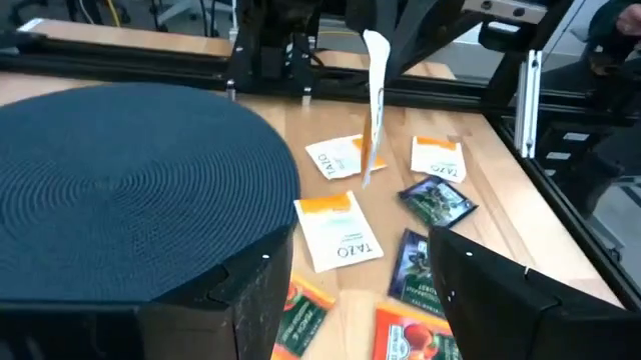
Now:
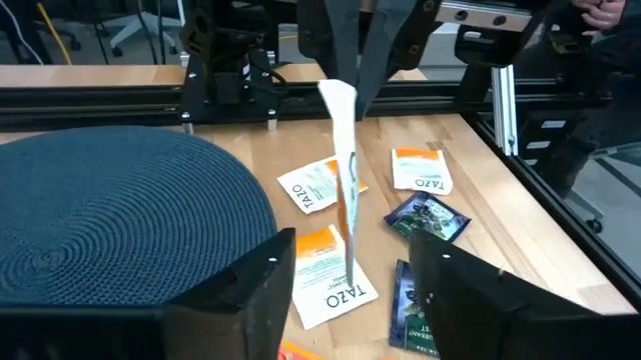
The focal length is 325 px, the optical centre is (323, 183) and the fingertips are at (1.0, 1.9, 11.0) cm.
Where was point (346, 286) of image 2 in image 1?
[355, 242]
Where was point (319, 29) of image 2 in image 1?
[367, 8]
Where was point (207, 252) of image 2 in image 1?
[239, 199]
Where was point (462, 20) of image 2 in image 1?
[487, 9]
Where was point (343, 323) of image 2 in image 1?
[349, 271]
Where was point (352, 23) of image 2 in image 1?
[392, 1]
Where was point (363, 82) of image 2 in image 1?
[395, 47]
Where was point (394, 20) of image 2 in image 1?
[427, 1]
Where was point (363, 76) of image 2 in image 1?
[395, 43]
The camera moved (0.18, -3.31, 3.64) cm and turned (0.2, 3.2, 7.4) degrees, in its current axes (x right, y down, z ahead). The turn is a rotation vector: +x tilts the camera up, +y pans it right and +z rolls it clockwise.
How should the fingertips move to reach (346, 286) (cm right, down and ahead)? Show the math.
Match in image 1: (355, 242)
Lens distortion: small
Without the rotation = (355, 242) rotated by (-0.2, -3.2, -7.4) degrees = (344, 239)
Shift in y = 239 - 286 = -47 px
Pixels from centre = 239 - 183 = 56 px
Depth = (focal length * move down - pixels from centre * move ahead) / shift = (325 * (-3.31) - 56 * 3.64) / (-47) = (-1075.75 - 203.84) / (-47) = -1279.59 / (-47) = 27.2 cm
Right of the camera = (x - centre x) * depth / focal length = (346 - 323) * 27.2 / 325 = 1.9 cm
Down from the camera = (y - centre y) * depth / focal length = (286 - 183) * 27.2 / 325 = 8.6 cm
From the fingertips = (right, down, depth) - fingertips = (1.9, 8.6, 27.2) - (1.0, 1.9, 11.0) = (0.9, 6.7, 16.2) cm
Between the fingers? no
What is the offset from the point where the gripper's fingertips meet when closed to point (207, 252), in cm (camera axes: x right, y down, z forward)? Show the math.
Match in image 1: (239, 199)
Lens distortion: small
Without the rotation = (239, 199) rotated by (-0.2, -3.2, -7.4) degrees = (222, 212)
Shift in y = 212 - 252 = -40 px
Pixels from centre = 212 - 183 = 29 px
Depth = (focal length * move down - pixels from centre * move ahead) / shift = (325 * (-3.31) - 29 * 3.64) / (-40) = (-1075.75 - 105.56) / (-40) = -1181.31 / (-40) = 29.5 cm
Right of the camera = (x - centre x) * depth / focal length = (207 - 323) * 29.5 / 325 = -10.5 cm
Down from the camera = (y - centre y) * depth / focal length = (252 - 183) * 29.5 / 325 = 6.3 cm
From the fingertips = (right, down, depth) - fingertips = (-10.5, 6.3, 29.5) - (1.0, 1.9, 11.0) = (-11.5, 4.4, 18.5) cm
Between the fingers? no
